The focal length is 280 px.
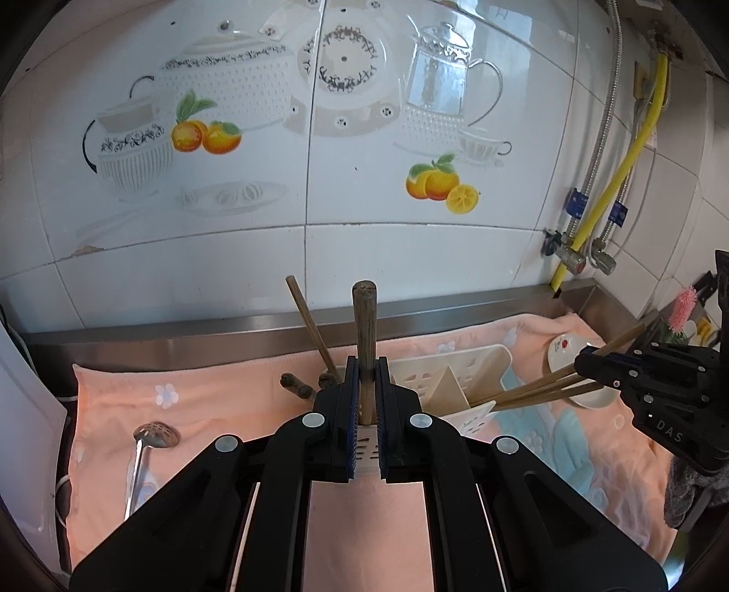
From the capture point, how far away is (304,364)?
32.5 cm

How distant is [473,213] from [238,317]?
307 mm

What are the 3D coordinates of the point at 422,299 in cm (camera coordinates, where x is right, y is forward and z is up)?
(7.4, 37.4, -0.8)

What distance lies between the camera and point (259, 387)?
0.31 metres

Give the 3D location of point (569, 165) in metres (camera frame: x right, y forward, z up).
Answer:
(0.300, 0.303, 0.192)

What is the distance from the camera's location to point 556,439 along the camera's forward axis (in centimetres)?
31.8

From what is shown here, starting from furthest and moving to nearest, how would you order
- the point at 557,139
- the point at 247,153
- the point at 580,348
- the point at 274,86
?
the point at 580,348 > the point at 557,139 > the point at 247,153 > the point at 274,86

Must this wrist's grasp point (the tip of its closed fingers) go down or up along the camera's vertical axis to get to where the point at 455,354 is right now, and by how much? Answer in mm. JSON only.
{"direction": "down", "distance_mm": 25}

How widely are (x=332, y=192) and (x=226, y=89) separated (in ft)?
0.47

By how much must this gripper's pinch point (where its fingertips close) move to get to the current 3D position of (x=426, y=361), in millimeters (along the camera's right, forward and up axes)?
(57, 131, -30)

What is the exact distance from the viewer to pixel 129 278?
226mm

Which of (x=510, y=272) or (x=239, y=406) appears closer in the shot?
(x=239, y=406)

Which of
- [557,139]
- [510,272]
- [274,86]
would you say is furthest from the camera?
[510,272]

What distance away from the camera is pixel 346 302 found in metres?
0.34

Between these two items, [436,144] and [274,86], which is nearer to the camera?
[274,86]

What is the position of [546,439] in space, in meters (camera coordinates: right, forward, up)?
(0.273, 0.321, -0.221)

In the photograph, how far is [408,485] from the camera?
272 mm

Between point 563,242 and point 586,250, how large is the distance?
0.12 metres

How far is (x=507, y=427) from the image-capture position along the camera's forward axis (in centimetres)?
34.1

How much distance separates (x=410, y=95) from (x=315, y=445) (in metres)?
0.27

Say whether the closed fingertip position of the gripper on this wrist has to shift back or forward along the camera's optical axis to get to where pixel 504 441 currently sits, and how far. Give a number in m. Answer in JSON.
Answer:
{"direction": "back", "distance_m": 0.065}

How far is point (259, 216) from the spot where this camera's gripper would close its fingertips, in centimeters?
18.6

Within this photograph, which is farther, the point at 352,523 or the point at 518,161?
the point at 518,161

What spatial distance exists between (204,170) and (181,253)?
9.0 centimetres

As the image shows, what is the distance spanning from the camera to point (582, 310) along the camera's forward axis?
53.8 cm

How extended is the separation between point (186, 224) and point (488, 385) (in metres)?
0.36

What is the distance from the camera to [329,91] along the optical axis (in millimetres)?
190
